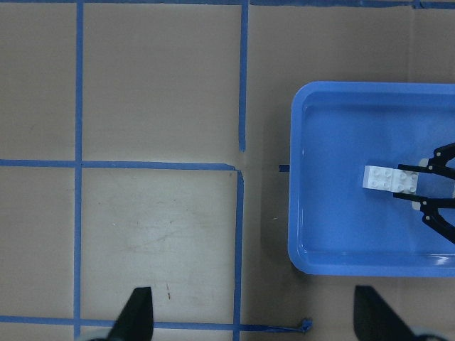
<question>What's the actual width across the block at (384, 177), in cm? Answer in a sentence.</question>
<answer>A gripper closing on the block at (384, 177) needs an opening of about 3 centimeters.</answer>
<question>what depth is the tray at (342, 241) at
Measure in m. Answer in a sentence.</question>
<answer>The z-distance from the camera to the tray at (342, 241) is 0.48 meters.</answer>
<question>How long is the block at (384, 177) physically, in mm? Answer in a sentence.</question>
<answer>The actual length of the block at (384, 177) is close to 71 millimeters.</answer>
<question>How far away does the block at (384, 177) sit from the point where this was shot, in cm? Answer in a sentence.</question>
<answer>Along the camera's viewing axis, the block at (384, 177) is 46 centimeters out.</answer>
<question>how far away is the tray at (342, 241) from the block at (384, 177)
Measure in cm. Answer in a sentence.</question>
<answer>The real-world distance between the block at (384, 177) and the tray at (342, 241) is approximately 11 centimeters.</answer>
